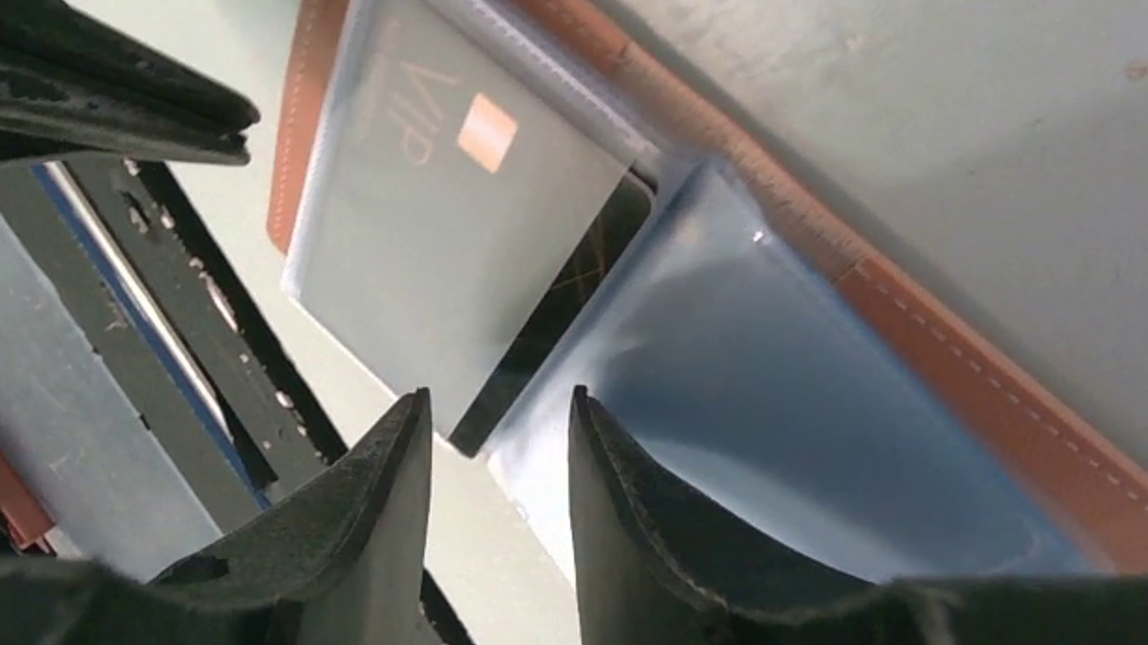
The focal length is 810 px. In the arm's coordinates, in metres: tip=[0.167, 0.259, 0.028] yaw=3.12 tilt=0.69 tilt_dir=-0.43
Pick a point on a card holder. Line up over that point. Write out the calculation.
Card holder: at (1016, 414)
Spot straight below the gripper: (514, 394)
Error right in the picture ≈ 0.074 m
Error up in the picture ≈ 0.031 m (as if seen from straight overhead; perspective puts the point's pixel below the landing spot)
Picture right, in the arm's axes = (cos(yaw), sin(yaw)) = (cos(3.12), sin(3.12)) = (-1.000, 0.022)
Picture up, in the arm's axes = (-sin(yaw), cos(yaw)) = (-0.022, -1.000)
Move = error right × picture right + error up × picture up = 0.074 × (-1.000, 0.022) + 0.031 × (-0.022, -1.000) = (-0.075, -0.029) m
Goal = tip + move = (0.167, 0.259) + (-0.075, -0.029) = (0.092, 0.230) m
Distance to move = √((-0.075)² + (-0.029)²) = 0.080 m
Lined up already (within 0.02 m)? 0.080 ≥ 0.02, so no
